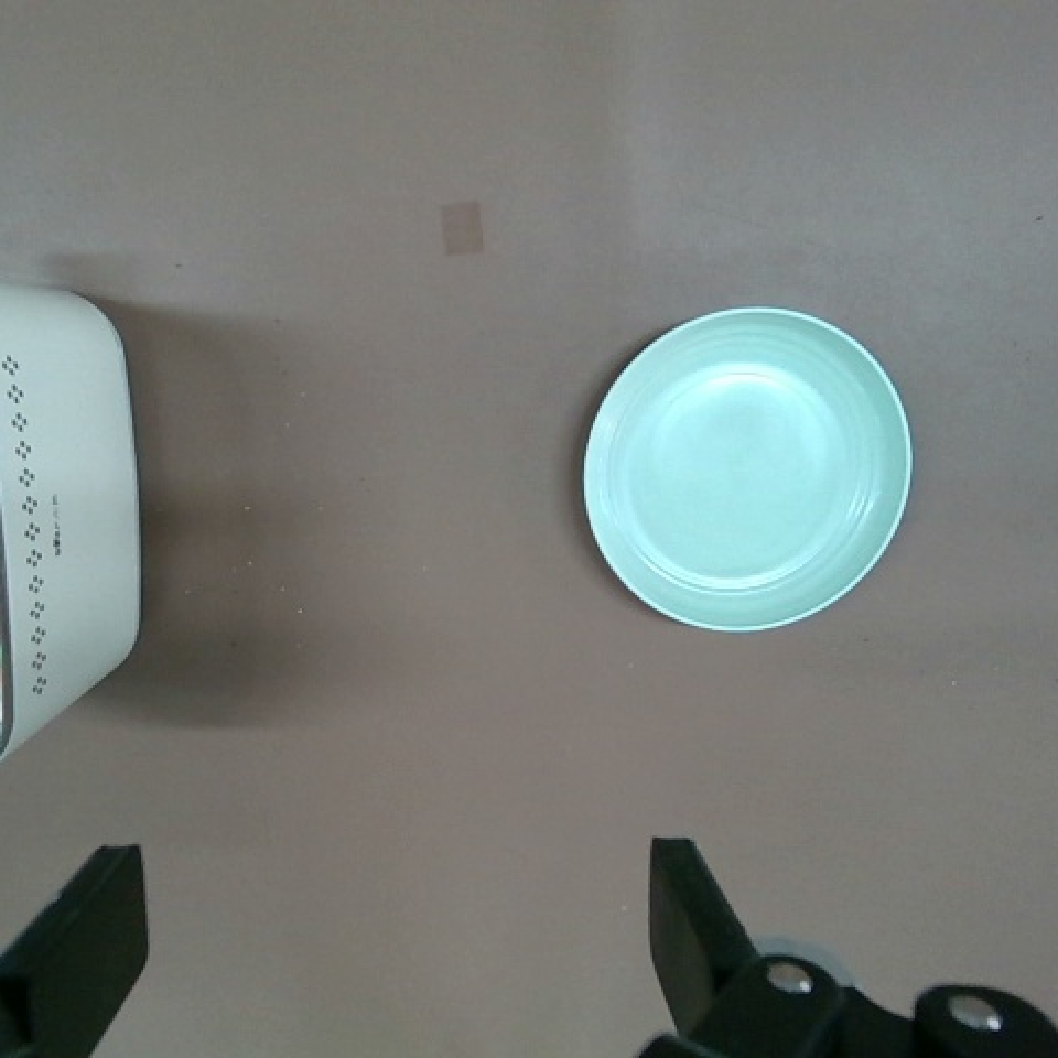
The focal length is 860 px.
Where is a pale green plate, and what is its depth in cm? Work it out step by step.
Pixel: (748, 470)
Edge pixels: (583, 469), (911, 469)
Size in pixels = 911 - 583 = 328 px
Real size: about 20.1 cm
Distance from the camera = focal length * real size / size in pixels = 860 * 20.1 / 328 = 52.7 cm
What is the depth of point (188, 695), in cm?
58.1
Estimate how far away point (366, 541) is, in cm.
55.6
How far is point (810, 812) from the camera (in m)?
0.586
